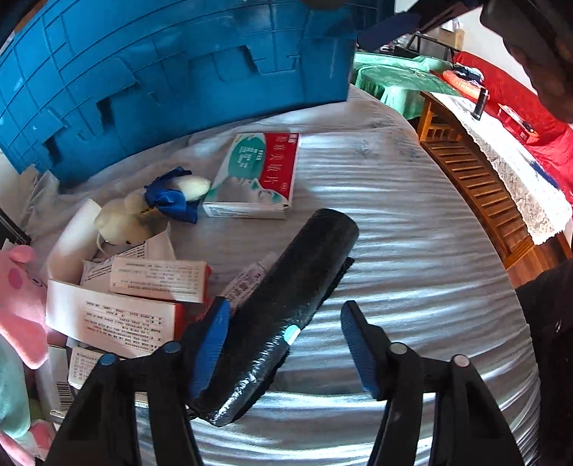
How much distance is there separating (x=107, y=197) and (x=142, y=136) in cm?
9.4

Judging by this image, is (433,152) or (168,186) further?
(433,152)

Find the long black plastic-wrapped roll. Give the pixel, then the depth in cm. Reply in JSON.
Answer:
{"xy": [284, 309], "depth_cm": 10.4}

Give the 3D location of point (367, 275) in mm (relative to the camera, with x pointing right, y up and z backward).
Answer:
(54, -27, -143)

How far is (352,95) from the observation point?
29.0cm

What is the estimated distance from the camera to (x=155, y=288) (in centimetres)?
11.6

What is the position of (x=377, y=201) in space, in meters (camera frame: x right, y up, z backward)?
(0.075, 0.027, -0.178)

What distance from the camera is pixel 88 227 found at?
0.487ft

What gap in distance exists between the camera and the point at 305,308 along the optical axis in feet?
0.353

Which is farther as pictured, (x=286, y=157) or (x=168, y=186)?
(x=286, y=157)

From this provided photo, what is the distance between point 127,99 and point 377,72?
1787 millimetres

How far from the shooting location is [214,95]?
22.2 cm

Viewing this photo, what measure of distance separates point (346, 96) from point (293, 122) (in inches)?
3.82

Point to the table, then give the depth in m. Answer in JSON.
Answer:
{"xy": [415, 253], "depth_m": 0.149}

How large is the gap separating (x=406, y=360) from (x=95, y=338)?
0.166m

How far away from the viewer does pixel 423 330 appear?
4.62 inches

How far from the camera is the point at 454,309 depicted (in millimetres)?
121

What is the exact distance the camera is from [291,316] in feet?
0.338

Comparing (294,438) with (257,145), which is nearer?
(294,438)
